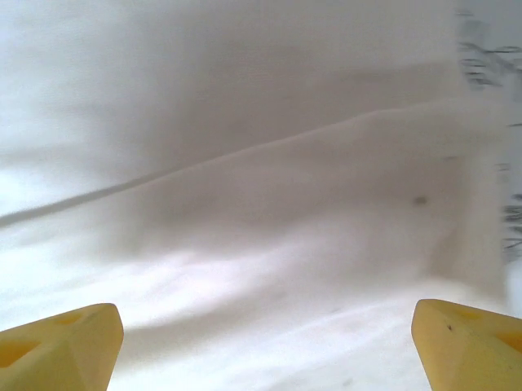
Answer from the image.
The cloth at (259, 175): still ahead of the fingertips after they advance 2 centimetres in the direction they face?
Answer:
Yes.
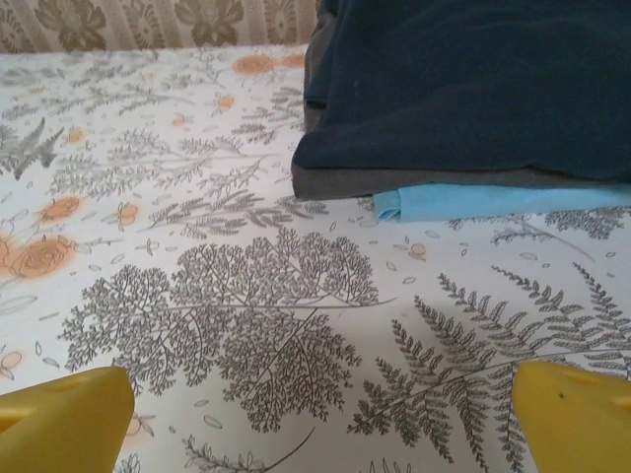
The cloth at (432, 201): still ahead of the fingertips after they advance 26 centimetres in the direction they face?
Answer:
No.
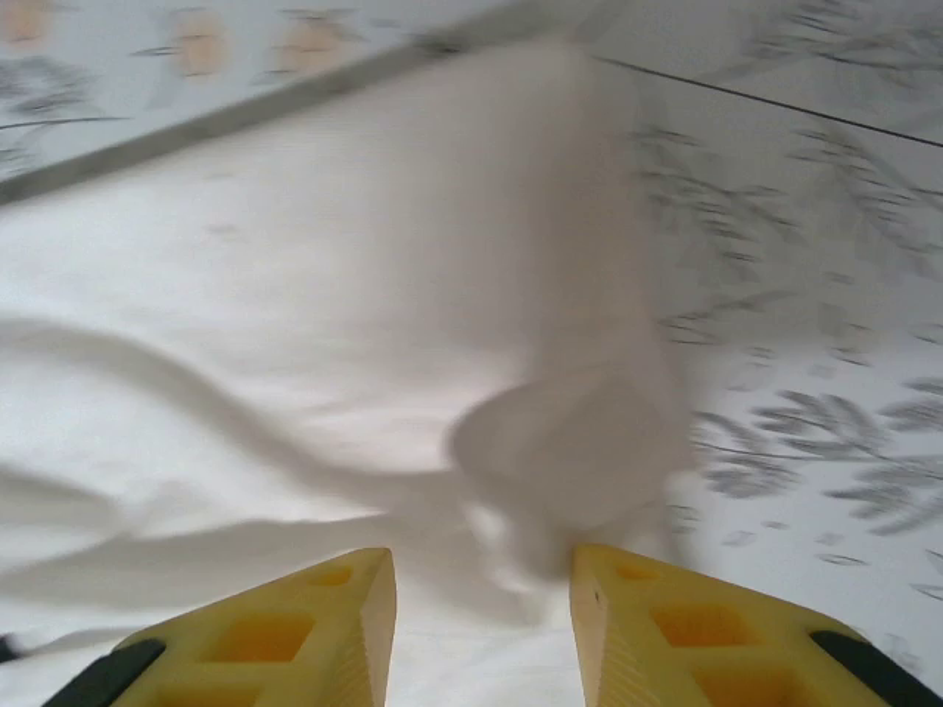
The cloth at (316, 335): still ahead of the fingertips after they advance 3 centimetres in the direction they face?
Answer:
Yes.
